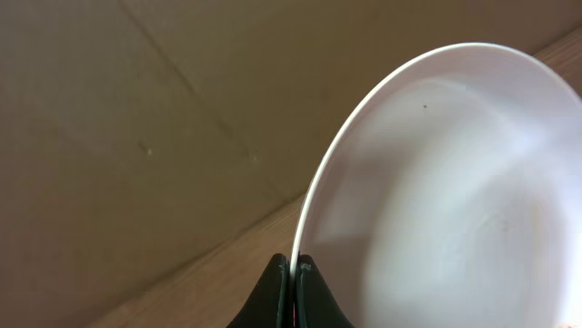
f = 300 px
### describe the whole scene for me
A glossy white dish with a rim and a few marks on it fills much of the right side, tilted up and cut off by the frame. The dark tips of the gripper are at its edge at the bottom. Behind it are plain, blurry brown and tan surfaces with diagonal edges.

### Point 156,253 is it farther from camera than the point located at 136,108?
Yes.

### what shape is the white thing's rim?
curved, like part of an oval

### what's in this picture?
A black gripper at the bottom edge sits right at the rim of a shiny white dish, with a plain brownish surface behind.

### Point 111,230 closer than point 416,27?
No.

